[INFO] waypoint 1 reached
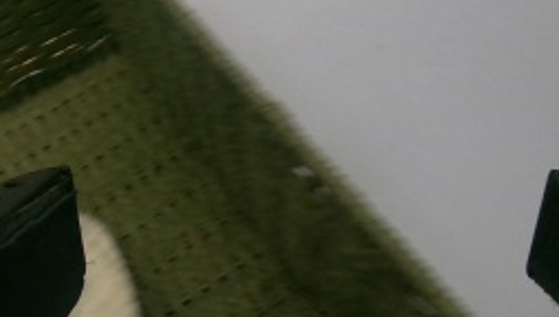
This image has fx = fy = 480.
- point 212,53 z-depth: 16.6 centimeters
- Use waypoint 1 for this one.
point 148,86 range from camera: 30.1 centimeters
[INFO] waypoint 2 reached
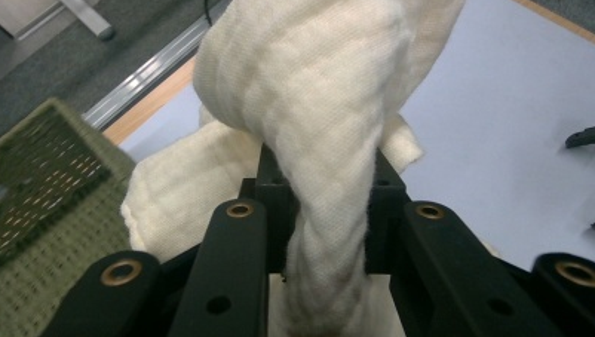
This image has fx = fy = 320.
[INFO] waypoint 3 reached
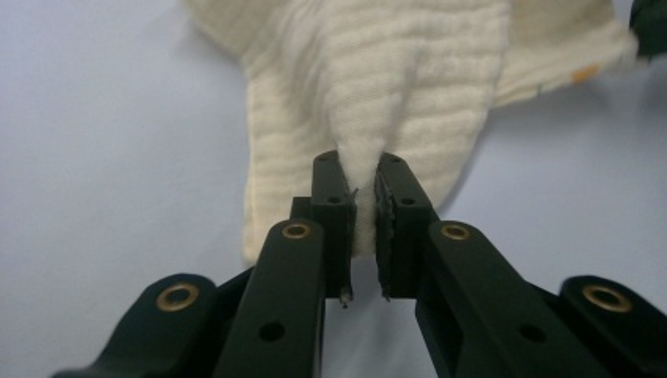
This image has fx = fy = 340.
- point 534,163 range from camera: 14.0 centimeters
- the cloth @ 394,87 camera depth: 10.4 centimeters
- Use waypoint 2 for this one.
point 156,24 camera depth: 127.2 centimeters
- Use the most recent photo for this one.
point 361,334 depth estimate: 10.8 centimeters
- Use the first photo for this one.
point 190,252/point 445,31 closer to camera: Point 190,252
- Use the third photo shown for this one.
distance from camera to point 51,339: 10.1 centimeters
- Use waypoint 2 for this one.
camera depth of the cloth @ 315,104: 7.8 centimeters
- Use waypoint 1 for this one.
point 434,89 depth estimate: 30.3 centimeters
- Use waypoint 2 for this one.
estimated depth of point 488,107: 37.8 centimeters
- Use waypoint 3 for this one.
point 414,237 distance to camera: 7.9 centimeters
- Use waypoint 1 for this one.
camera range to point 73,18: 30.2 centimeters
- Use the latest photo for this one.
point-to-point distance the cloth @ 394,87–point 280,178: 4.6 centimeters
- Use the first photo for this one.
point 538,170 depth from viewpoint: 27.0 centimeters
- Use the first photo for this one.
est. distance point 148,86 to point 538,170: 23.5 centimeters
